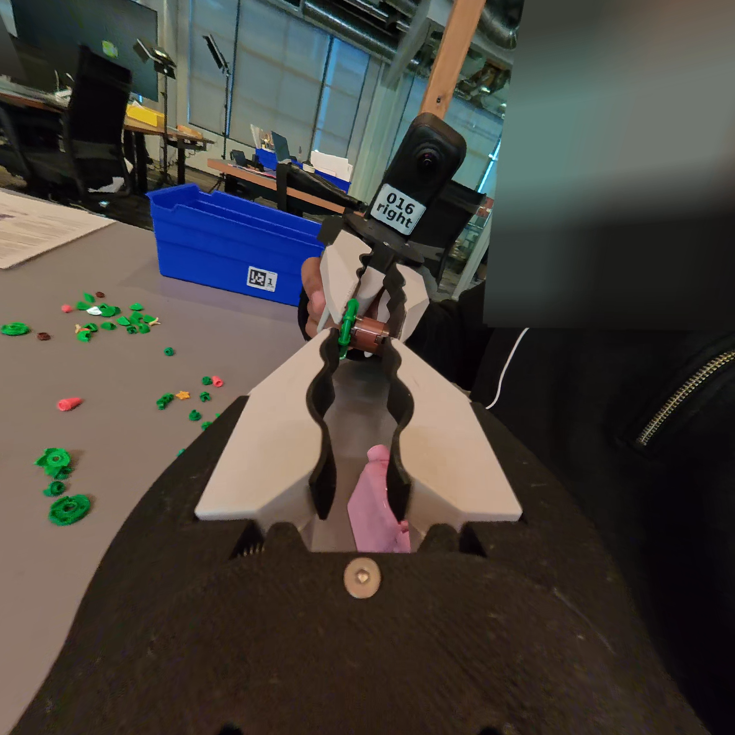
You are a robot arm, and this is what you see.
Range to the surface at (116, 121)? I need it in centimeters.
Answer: 172.8 cm
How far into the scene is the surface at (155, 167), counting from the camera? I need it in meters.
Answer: 4.318 m
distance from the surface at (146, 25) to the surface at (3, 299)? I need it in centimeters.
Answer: 627.2 cm
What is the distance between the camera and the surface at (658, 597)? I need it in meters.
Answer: 0.185 m
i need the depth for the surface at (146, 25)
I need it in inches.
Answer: 157.7 in
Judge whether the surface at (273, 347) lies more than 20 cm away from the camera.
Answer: Yes
